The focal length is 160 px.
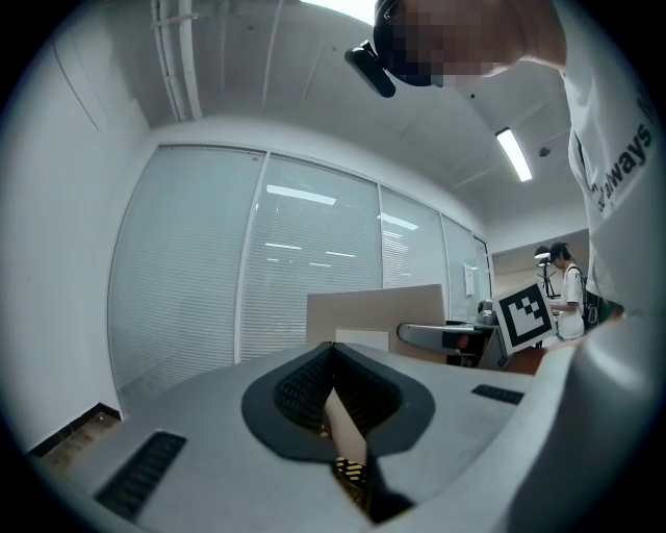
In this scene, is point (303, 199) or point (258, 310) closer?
point (258, 310)

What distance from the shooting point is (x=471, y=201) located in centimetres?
271.7

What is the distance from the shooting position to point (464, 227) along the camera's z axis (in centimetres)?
228.0

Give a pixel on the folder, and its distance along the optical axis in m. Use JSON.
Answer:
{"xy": [374, 311], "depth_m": 0.222}

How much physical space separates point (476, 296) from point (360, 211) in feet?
8.438

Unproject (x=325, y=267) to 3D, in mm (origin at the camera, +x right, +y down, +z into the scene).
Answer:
(-63, -5, 1181)

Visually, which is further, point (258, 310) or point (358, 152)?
point (358, 152)

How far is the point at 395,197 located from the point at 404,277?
3.010ft

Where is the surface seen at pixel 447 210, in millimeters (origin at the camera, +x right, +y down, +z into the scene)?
(1828, -911, 2110)

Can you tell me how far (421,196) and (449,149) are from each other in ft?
4.629

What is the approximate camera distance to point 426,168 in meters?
2.077

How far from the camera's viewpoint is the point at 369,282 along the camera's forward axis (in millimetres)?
1316

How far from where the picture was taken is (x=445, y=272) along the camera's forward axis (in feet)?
5.970

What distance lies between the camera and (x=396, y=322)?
203mm

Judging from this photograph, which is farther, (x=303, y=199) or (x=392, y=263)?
(x=392, y=263)

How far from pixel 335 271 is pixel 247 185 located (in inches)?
37.82

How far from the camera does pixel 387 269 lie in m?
1.412

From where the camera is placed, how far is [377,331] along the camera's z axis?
0.699 ft
